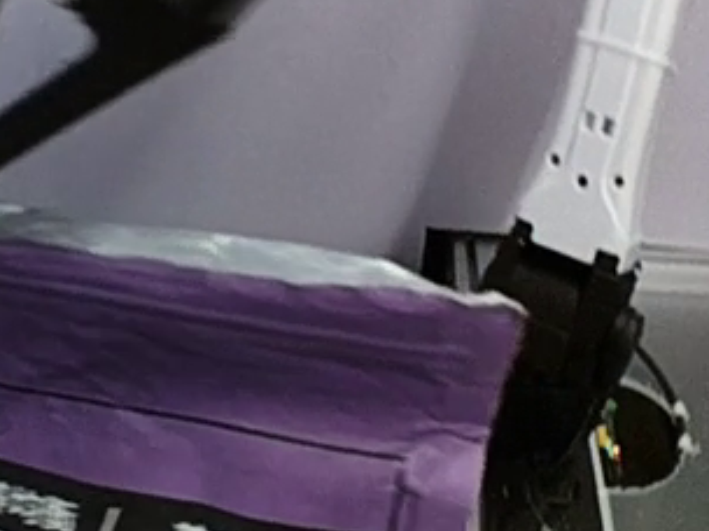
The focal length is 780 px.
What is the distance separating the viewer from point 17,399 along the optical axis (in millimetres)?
161

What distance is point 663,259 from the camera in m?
0.631

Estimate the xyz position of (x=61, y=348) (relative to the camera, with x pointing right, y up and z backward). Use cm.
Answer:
(-6.2, -1.8, -15.8)

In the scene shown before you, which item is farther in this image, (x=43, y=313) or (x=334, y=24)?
(x=334, y=24)

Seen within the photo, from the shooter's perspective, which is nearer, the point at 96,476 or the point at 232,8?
the point at 232,8

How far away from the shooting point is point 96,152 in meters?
0.631

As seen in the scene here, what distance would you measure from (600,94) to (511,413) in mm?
190

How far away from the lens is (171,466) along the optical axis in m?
0.160

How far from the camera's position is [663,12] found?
0.341 meters

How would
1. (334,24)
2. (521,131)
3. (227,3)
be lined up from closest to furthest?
1. (227,3)
2. (334,24)
3. (521,131)

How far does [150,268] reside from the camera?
151 millimetres

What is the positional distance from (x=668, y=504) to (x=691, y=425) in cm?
7.3

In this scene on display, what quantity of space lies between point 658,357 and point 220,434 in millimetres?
464

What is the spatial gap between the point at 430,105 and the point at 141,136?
237mm

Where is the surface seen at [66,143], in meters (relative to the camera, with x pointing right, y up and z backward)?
(-0.242, 0.104, -0.625)

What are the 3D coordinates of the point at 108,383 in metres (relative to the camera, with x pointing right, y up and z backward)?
(-0.052, -0.025, -0.160)

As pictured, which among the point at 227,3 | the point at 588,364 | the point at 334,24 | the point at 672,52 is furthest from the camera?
the point at 334,24

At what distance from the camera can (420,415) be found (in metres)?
0.158

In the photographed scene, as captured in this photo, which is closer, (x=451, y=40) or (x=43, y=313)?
(x=43, y=313)

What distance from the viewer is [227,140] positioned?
0.622 m

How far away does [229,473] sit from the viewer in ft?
0.525

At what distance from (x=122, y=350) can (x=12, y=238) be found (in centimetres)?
3.3

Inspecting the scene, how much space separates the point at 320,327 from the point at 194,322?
0.99 inches
